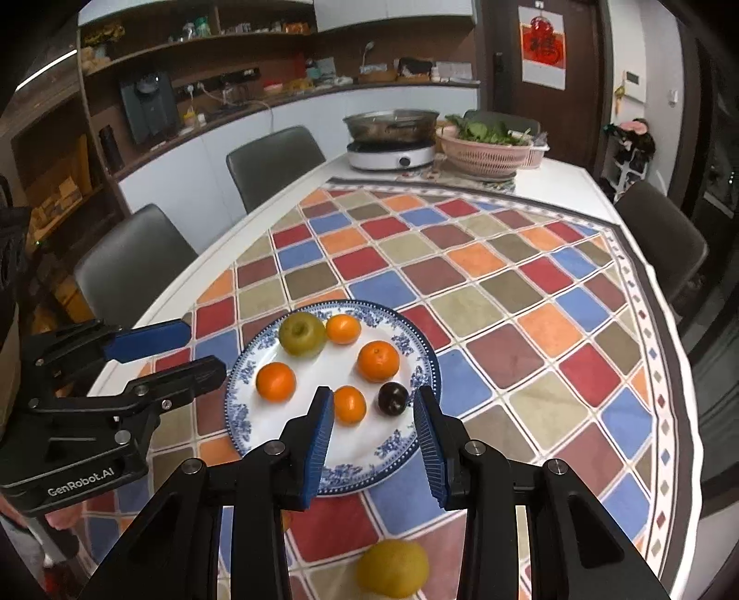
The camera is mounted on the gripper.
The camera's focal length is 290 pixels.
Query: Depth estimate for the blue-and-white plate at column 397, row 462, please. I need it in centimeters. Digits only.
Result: 20.4
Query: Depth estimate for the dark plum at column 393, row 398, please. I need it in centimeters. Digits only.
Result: 23.1
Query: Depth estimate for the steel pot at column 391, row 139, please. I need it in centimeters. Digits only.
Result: 59.9
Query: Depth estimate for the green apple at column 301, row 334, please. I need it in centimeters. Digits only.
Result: 27.0
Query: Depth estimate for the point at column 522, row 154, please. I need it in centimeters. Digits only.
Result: 50.4
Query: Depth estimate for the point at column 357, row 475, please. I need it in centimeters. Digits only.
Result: 20.1
